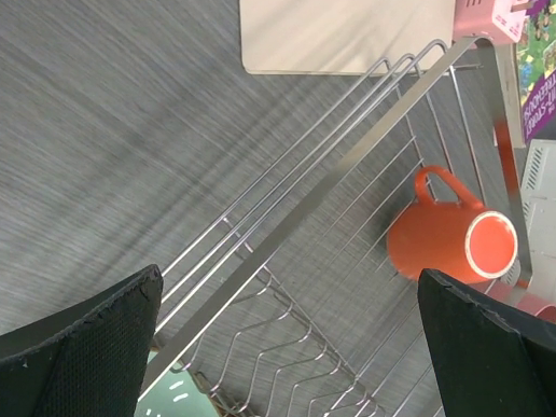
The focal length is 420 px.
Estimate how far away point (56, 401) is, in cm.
8.4
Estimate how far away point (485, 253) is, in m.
0.353
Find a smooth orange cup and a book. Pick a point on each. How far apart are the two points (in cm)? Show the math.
Smooth orange cup: pixel (461, 238), depth ≈ 35.1 cm
Book: pixel (538, 53), depth ≈ 52.4 cm
Offset across the image ≈ 27.9 cm
Depth offset = 52.4 - 35.1 = 17.3 cm
Total distance = √(offset across the image² + depth offset²) = √(27.9² + 17.3²) = 32.8 cm
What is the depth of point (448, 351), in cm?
12.3
